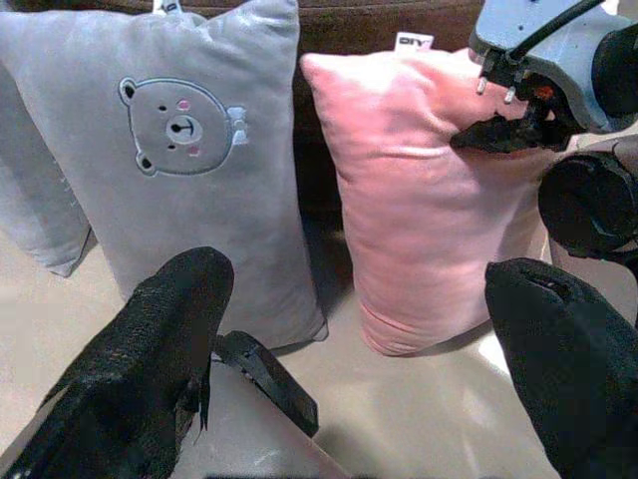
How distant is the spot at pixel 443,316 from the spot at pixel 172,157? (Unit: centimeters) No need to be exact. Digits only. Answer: 35
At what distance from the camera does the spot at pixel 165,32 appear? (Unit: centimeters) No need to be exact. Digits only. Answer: 30
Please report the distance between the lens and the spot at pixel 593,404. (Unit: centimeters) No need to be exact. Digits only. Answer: 6
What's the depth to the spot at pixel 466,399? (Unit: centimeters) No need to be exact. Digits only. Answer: 52
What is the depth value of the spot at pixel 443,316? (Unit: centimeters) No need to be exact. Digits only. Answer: 48
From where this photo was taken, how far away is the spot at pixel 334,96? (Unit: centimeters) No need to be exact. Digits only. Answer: 34
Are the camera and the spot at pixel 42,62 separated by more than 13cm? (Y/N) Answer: Y.
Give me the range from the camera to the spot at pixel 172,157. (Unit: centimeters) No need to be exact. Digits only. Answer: 32
